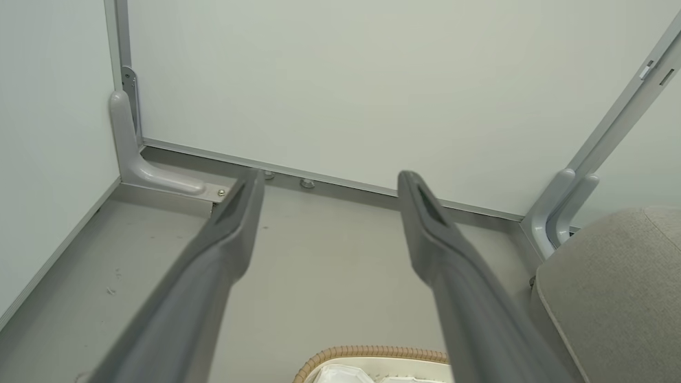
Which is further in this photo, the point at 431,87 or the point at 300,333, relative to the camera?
the point at 431,87

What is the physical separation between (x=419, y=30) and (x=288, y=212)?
0.478 m

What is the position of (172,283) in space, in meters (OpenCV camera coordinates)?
(-0.038, 0.021, 0.073)

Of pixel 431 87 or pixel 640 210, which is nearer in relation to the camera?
pixel 640 210

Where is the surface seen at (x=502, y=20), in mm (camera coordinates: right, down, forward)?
(292, -309, 604)

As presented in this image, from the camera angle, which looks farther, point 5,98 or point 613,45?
point 613,45

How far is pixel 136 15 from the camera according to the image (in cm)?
57.9

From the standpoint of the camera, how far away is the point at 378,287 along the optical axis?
0.706 m

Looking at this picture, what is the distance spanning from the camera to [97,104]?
500 millimetres

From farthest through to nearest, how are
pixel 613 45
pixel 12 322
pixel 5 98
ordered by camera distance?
pixel 613 45 → pixel 12 322 → pixel 5 98

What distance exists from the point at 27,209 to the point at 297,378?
0.403 m

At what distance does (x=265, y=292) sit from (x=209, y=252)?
1.903 feet

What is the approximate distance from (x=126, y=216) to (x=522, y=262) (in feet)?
3.087

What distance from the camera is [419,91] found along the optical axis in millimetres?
682

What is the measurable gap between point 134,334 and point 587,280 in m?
0.664

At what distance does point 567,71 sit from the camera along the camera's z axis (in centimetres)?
66.2

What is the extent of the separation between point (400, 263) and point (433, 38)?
47.3 centimetres

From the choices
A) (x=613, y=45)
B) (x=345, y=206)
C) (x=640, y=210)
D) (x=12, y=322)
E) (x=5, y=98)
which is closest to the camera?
(x=5, y=98)

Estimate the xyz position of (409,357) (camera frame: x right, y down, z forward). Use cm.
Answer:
(9.1, 22.1, 44.7)

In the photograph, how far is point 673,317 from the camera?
42.4 cm

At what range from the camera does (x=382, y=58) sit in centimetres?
64.1

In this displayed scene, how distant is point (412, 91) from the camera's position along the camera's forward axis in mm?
681

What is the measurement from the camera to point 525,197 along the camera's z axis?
0.850 m
